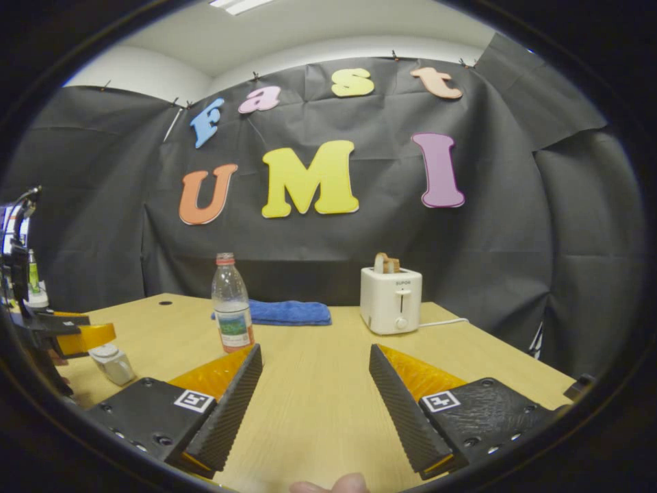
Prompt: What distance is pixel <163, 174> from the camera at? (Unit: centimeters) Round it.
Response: 98

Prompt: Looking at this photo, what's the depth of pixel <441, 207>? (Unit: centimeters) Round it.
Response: 63

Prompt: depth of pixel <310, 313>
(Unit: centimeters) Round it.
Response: 62

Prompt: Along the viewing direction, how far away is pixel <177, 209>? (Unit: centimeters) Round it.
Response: 92

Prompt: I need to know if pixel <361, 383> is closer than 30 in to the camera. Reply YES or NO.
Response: YES.

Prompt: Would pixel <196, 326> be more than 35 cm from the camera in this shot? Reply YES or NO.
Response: YES.

